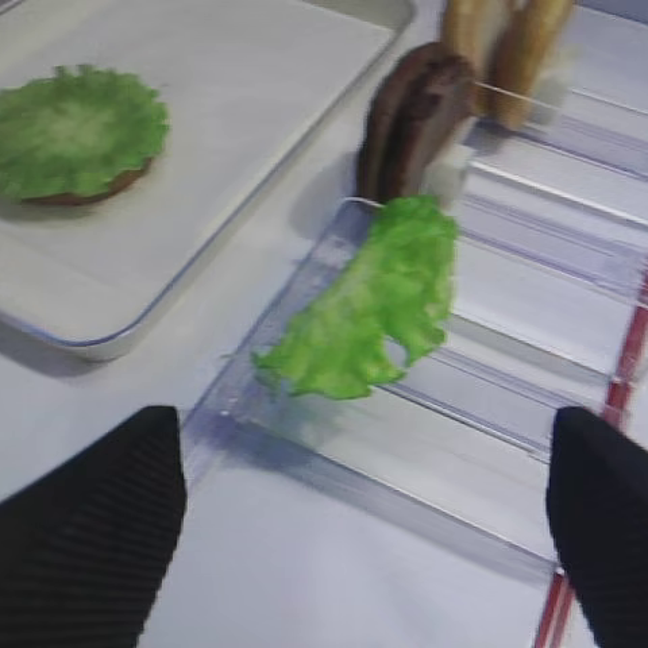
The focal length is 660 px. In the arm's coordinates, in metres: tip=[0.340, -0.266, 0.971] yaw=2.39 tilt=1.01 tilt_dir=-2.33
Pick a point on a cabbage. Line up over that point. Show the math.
Cabbage: pixel (367, 303)
Spot straight below the gripper: (356, 626)
Gap right in the image ≈ 0.002 m
Gap up in the image ≈ 0.110 m
Image right, in the arm's axes = (cos(yaw), sin(yaw)) = (cos(2.39), sin(2.39)) = (-0.731, 0.683)
Image up, in the arm's axes = (-sin(yaw), cos(yaw)) = (-0.683, -0.731)
Move = gap right × image right + gap up × image up = 0.002 × (-0.731, 0.683) + 0.110 × (-0.683, -0.731) = (-0.077, -0.079) m
Goal = tip + move = (0.340, -0.266) + (-0.077, -0.079) = (0.263, -0.345) m
Distance to move = √((-0.077)² + (-0.079)²) = 0.110 m
Already lined up (within 0.02 m)? 0.110 ≥ 0.02, so no
